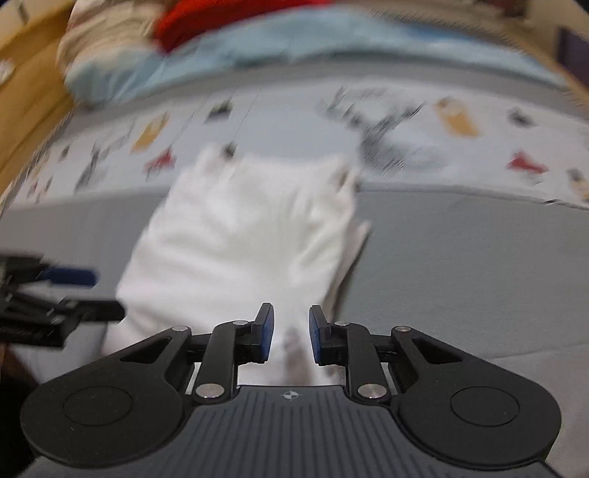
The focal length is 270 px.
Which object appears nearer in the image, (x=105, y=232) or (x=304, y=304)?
(x=304, y=304)

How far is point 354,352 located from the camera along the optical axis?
0.077 meters

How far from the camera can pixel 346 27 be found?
21.12 inches

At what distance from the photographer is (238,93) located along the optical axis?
0.543 meters

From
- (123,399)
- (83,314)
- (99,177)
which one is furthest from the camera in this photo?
(99,177)

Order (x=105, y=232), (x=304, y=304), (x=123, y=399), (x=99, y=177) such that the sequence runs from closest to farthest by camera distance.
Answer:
(x=123, y=399), (x=304, y=304), (x=105, y=232), (x=99, y=177)

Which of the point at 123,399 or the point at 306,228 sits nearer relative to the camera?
the point at 123,399

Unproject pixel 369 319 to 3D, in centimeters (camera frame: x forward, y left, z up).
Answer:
(23.2, -6.8, -6.5)

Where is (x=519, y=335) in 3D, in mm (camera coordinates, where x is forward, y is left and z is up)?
(185, -218, -85)

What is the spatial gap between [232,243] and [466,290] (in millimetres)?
229

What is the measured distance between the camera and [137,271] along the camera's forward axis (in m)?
0.257

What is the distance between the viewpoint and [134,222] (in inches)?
14.42

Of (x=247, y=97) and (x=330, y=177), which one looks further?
(x=247, y=97)

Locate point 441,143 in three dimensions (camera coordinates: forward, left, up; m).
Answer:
(0.344, -0.220, 0.152)

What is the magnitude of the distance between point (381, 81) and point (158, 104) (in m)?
0.578

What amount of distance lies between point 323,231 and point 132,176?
0.400 meters

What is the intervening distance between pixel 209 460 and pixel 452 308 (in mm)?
246

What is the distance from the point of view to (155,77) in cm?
72.6

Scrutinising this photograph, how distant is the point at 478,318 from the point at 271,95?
53.3 cm

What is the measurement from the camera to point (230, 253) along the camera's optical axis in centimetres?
24.6

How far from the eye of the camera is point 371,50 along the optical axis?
0.548 metres

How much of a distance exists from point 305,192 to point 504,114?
0.467 metres

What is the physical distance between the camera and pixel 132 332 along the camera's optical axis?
22.6 centimetres
